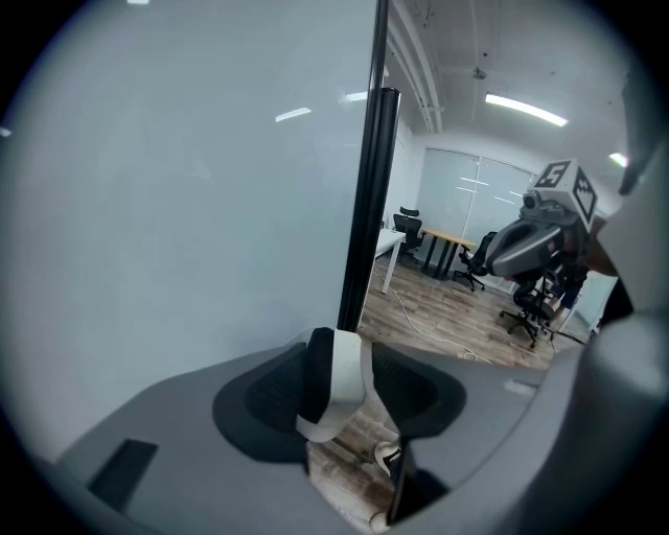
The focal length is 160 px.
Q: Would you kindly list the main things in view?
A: A gripper, a black-and-white object, a glossy pale panel, desks, black office chairs, ceiling lights and a device with a marker cube are in view.
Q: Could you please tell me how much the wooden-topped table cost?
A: Sorry, the photo can't tell me its price.
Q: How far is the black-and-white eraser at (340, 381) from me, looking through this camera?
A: It's 8.8cm away.
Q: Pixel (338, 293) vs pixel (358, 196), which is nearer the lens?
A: It's pixel (358, 196).
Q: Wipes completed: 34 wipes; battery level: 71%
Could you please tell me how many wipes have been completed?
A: 34 wipes.
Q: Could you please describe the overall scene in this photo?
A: A grey gripper with black pads holds a black-and-white object in front of a large, pale, glossy panel with a dark edge. To the right is an office-like room with a wood-look floor, desks, black chairs and bright ceiling lights. Another grey device carrying a cube with black-and-white markers is also visible on the right.
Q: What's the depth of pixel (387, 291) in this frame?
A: The camera is 200.0cm from pixel (387, 291).
